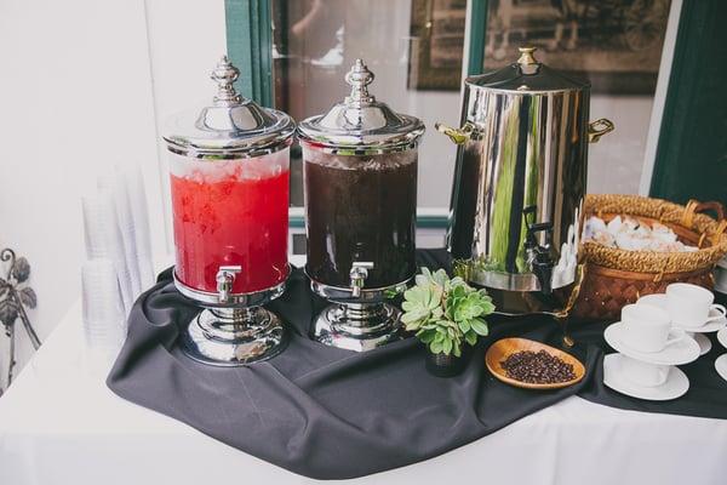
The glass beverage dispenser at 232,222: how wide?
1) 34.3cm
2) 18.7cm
2
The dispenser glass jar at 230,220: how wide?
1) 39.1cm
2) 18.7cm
2
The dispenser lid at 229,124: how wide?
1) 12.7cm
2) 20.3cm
2
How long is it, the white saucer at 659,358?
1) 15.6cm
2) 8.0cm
1
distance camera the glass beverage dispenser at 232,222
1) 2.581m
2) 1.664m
2
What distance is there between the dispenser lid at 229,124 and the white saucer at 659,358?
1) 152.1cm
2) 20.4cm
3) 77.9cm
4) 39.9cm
3
